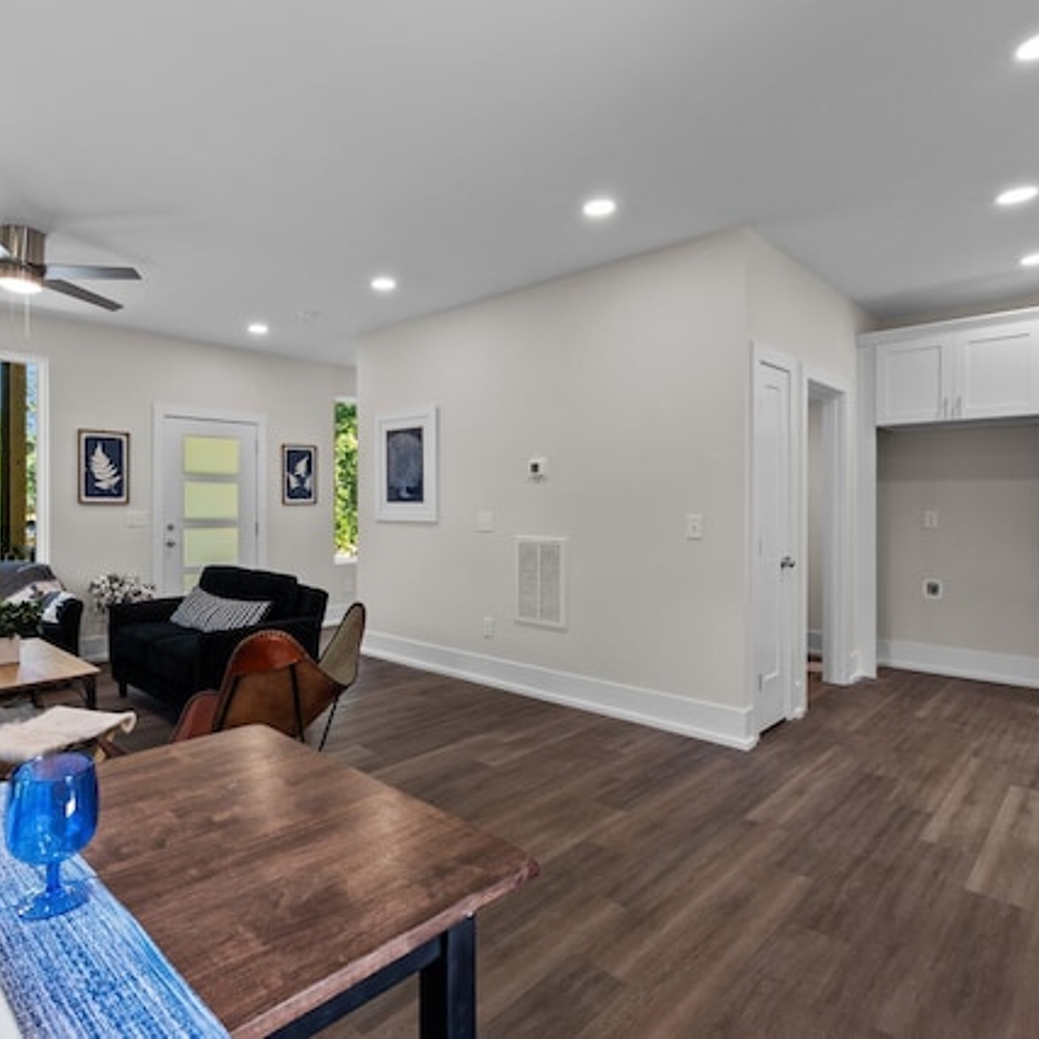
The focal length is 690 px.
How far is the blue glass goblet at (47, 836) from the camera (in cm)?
77.5
